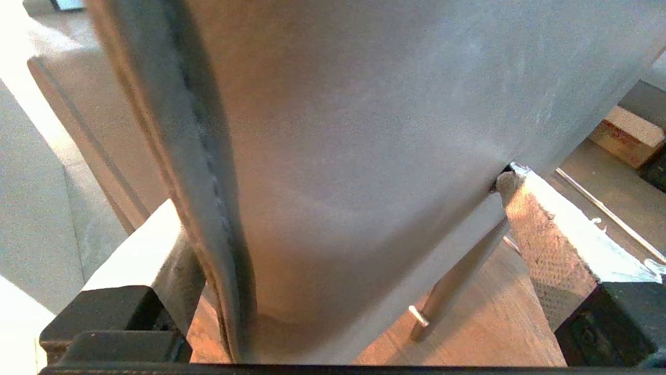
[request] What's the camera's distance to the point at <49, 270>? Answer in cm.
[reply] ~58.7 centimeters
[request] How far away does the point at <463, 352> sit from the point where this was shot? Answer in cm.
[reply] ~77.9 centimeters
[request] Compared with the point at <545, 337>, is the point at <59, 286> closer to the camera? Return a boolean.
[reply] True
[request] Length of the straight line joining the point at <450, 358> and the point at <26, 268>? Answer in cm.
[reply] ~81.4 centimeters
